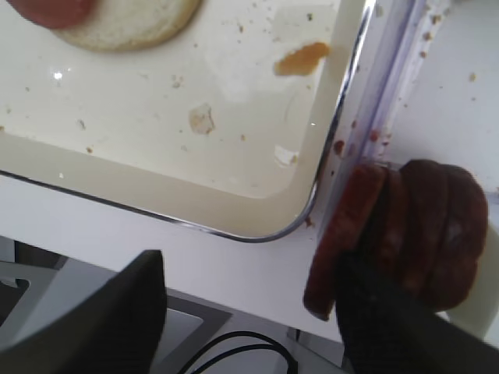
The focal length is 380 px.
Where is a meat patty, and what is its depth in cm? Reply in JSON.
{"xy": [345, 226], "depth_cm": 12.1}
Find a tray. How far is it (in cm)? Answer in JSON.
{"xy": [94, 124], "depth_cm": 18.9}
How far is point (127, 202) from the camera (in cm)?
17.5
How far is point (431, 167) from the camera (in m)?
0.129
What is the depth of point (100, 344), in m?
0.074
